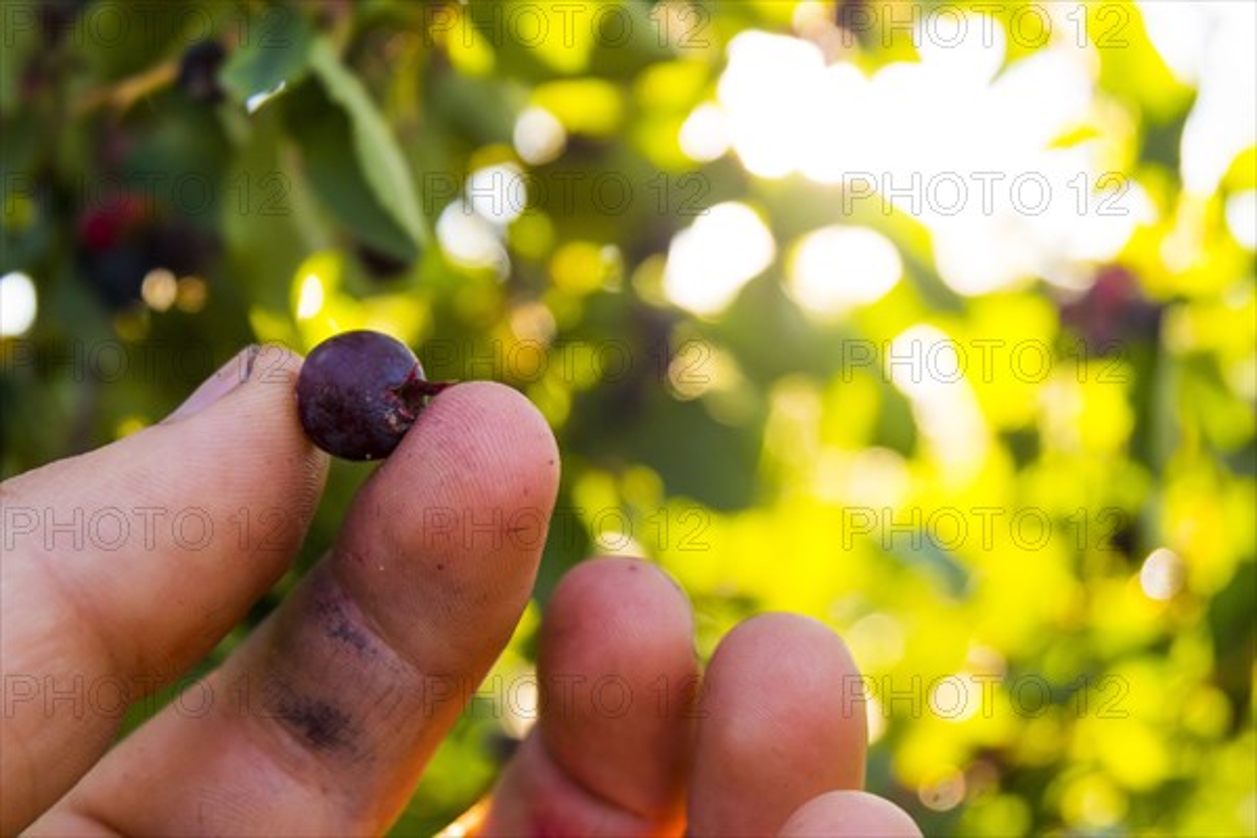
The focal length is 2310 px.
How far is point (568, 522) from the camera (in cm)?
26.5
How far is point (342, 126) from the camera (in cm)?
22.6
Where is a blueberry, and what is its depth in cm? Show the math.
Pixel: (361, 394)
Endpoints: (302, 424), (420, 365)
Span in pixels = √((420 − 302)² + (424 − 365)²) = 132 px
Physical span ≈ 1.2 cm
Depth = focal length × physical span / span in pixels = 2310 × 1.2 / 132 = 21.0 cm
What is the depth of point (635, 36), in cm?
26.2
